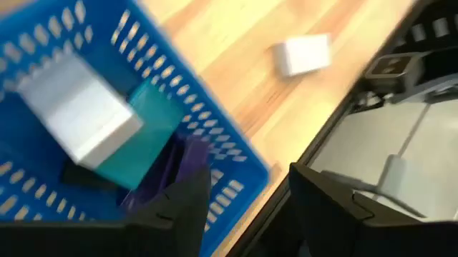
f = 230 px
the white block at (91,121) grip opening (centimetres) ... 3.6
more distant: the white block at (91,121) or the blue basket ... blue basket
